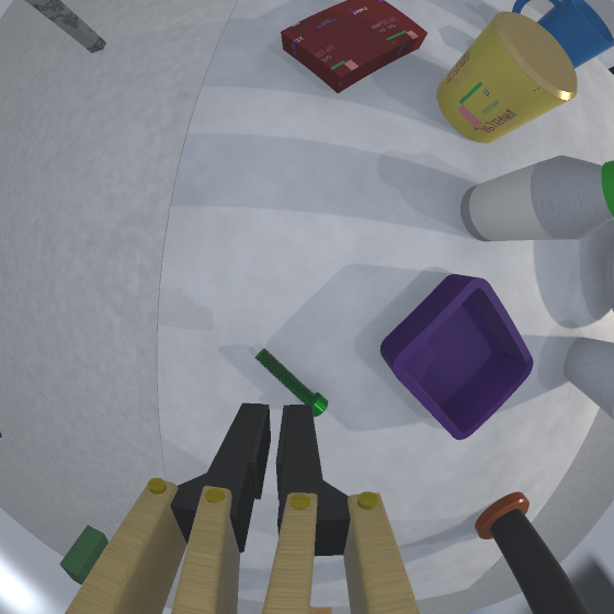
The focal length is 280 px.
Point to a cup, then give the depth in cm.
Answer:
(592,371), 18.0 cm

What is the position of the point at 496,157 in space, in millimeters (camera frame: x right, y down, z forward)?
(174, -137, 194)

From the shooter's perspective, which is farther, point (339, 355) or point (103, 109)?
point (103, 109)

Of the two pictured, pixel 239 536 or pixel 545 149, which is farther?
pixel 545 149

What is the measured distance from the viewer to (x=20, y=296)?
3.511 feet

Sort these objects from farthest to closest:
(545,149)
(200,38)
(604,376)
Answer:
(200,38)
(545,149)
(604,376)

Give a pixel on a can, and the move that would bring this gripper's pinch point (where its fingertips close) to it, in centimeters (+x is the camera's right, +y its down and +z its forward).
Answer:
[501, 83], offset (13.6, -18.8, 0.6)

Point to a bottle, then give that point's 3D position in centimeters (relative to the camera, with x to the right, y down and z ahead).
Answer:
(542,202), at (12.9, -5.7, 11.0)

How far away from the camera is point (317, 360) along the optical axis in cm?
22.8

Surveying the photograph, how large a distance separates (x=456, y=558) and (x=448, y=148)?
58.3cm

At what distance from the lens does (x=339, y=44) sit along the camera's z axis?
0.509 ft

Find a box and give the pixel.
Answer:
[352, 41]

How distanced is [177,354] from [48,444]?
7.341 feet

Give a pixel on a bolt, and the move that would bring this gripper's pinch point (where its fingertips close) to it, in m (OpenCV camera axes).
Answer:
(293,383), offset (0.001, 0.014, 0.113)

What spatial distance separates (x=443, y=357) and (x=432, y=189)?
0.143 meters

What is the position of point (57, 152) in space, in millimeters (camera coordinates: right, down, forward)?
(-1329, -821, 931)

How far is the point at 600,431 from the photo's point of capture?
122.6cm

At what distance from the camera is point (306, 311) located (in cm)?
22.1

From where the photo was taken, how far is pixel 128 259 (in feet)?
3.401

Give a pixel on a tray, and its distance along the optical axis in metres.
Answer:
[458, 354], 0.224 metres

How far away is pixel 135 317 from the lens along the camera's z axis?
3.548ft

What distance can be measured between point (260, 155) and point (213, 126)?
2.04 inches

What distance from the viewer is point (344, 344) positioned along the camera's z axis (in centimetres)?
22.6
